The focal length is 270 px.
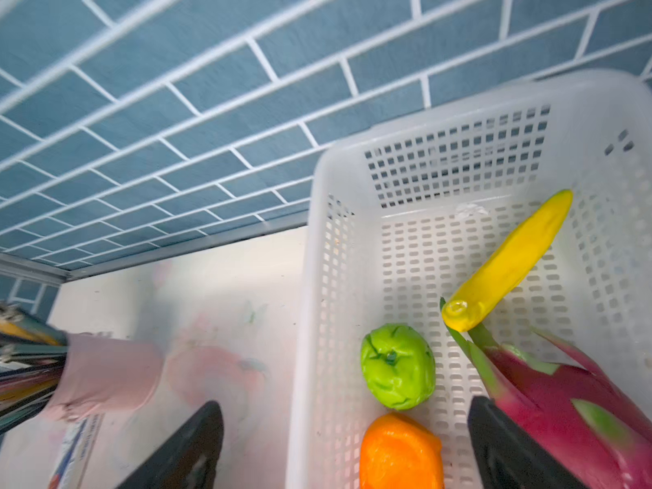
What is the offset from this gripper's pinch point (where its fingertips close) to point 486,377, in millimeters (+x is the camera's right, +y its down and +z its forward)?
(115, 38, 102)

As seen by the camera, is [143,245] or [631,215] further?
[143,245]

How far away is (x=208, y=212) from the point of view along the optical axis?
1.489 feet

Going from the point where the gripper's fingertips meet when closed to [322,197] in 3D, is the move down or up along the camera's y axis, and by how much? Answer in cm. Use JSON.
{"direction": "up", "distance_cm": 9.8}

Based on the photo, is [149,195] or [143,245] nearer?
[149,195]

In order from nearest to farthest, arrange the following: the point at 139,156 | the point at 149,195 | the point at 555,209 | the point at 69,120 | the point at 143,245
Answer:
the point at 555,209, the point at 69,120, the point at 139,156, the point at 149,195, the point at 143,245

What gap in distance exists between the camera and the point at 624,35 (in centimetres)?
21.3

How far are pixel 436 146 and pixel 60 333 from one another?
46.9 cm

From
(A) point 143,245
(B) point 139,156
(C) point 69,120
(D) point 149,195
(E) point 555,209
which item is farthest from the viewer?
(A) point 143,245

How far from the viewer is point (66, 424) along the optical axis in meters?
0.460

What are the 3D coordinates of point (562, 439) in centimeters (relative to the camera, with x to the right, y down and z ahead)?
(14.2, 10.9, 15.1)

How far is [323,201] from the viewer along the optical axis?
10.87 inches

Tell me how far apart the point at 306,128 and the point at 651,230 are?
0.299 meters

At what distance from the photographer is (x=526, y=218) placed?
0.278m

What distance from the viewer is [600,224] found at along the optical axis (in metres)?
0.225

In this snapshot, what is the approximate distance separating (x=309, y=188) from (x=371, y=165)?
120 mm

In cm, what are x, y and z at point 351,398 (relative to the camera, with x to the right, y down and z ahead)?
(2.4, 13.3, 24.9)

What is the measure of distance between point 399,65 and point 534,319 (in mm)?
247

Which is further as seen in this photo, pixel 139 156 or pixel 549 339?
pixel 139 156

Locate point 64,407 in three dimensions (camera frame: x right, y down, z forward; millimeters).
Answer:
(-296, 173, 323)

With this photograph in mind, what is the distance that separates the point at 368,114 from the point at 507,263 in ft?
0.624

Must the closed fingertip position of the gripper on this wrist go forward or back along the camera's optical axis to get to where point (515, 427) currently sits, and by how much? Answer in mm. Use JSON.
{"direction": "back", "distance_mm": 21}

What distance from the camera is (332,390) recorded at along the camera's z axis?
0.750 feet

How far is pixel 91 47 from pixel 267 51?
0.463 feet

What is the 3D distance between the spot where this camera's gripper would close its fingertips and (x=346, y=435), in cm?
17.3

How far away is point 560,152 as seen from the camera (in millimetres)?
253

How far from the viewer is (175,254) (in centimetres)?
52.2
